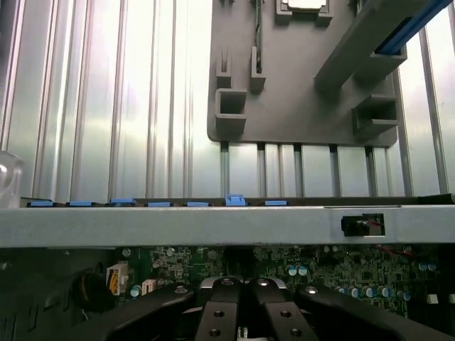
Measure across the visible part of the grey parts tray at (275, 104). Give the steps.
True size ≈ 20.0 cm
Opposite edges: (210, 68), (391, 74)
Size in the image = √((391 - 210)² + (74 - 68)²) = 181 px
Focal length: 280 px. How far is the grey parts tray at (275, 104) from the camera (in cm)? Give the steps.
Distance from the camera = focal length · true size / size in the image = 280 · 20.0 / 181 = 30.9 cm
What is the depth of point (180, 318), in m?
0.10
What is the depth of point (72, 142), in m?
0.29
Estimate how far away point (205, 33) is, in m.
0.32
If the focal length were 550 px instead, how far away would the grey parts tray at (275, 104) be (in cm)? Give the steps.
Distance from the camera = focal length · true size / size in the image = 550 · 20.0 / 181 = 60.8 cm
